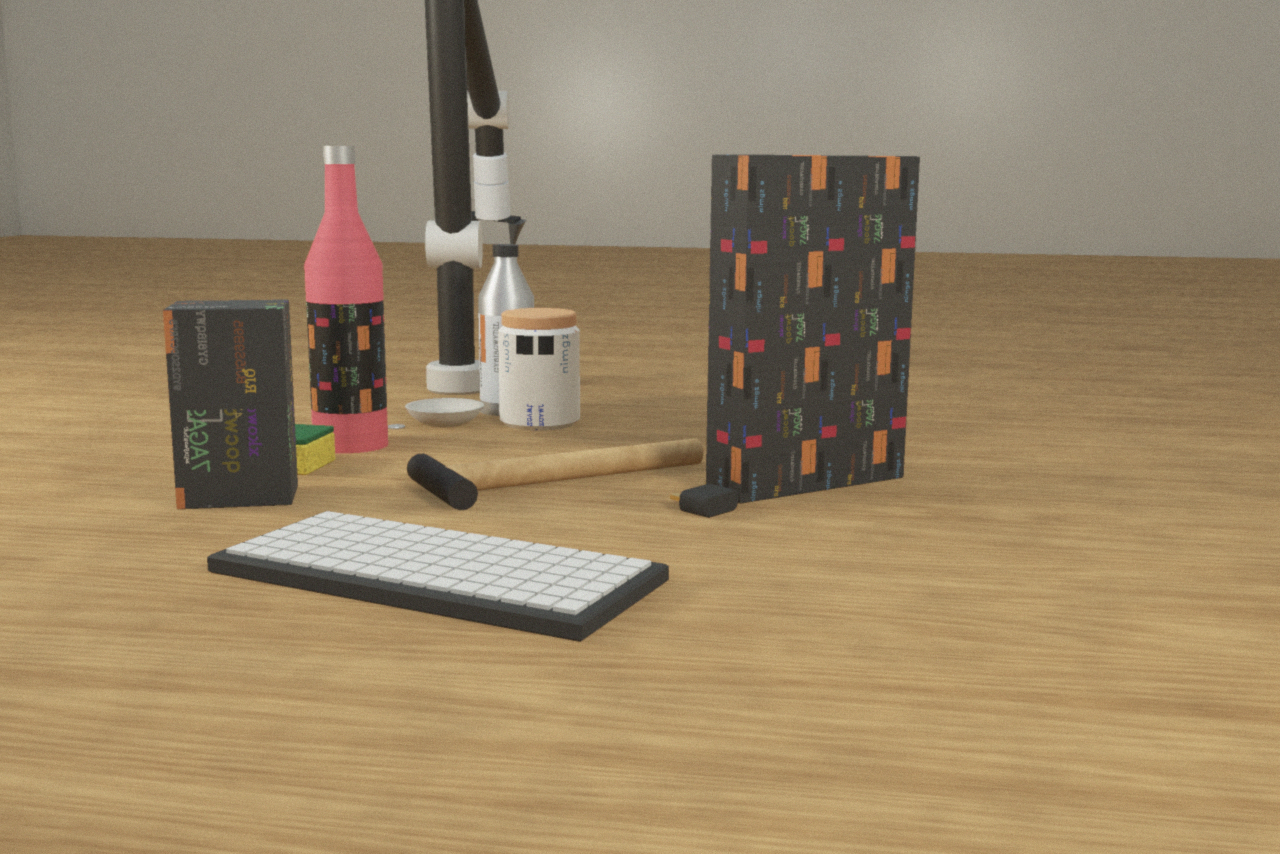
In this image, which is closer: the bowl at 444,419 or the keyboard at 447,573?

keyboard

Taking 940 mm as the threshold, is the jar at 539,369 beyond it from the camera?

yes

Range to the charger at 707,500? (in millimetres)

1052

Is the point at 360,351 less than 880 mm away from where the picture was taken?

no

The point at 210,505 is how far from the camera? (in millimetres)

1075

